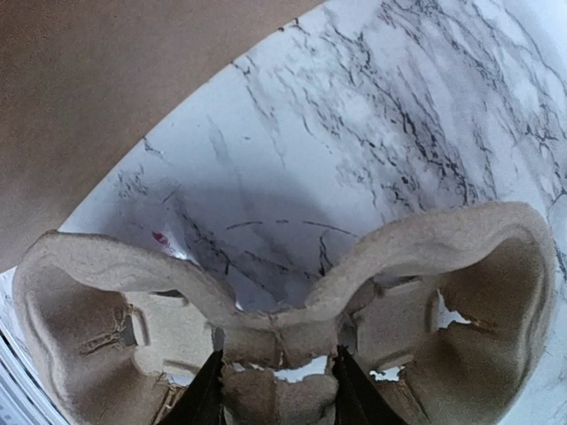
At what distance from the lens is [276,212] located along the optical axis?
0.386ft

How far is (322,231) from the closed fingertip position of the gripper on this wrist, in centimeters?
5.3

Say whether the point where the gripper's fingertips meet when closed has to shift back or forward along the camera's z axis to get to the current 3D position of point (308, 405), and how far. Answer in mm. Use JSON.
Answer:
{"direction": "back", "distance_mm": 22}

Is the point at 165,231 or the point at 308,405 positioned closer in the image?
the point at 308,405

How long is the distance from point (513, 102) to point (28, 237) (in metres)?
0.23

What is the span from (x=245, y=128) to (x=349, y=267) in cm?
6.7

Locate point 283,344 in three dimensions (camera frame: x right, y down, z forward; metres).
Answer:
(0.002, 0.035, 0.075)

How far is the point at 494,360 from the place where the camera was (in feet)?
0.30

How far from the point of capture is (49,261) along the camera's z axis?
0.08 metres

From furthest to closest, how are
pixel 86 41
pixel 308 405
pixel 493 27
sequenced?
1. pixel 493 27
2. pixel 308 405
3. pixel 86 41

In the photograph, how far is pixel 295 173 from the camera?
11.5 cm

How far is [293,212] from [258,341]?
55mm

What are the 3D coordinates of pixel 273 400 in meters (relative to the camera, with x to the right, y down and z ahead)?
(-0.001, 0.051, 0.071)

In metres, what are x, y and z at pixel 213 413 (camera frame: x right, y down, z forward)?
(-0.017, 0.055, 0.069)

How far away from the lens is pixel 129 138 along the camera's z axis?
0.353 ft

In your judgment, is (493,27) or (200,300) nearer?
(200,300)

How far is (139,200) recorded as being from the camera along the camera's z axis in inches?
4.69

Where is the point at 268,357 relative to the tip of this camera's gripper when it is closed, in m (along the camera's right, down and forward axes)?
(-0.003, -0.013, -0.018)

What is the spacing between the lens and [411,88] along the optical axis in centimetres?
10.9

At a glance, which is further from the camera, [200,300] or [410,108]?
[410,108]

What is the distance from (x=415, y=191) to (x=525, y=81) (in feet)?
0.28

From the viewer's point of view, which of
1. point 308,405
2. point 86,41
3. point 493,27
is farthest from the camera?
point 493,27

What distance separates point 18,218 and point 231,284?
0.09 meters

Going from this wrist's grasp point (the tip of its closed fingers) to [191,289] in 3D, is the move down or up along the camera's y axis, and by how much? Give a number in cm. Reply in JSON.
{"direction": "up", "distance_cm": 3.0}

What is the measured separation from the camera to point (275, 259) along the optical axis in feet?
0.39

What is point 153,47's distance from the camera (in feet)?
0.23

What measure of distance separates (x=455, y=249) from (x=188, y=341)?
0.368 feet
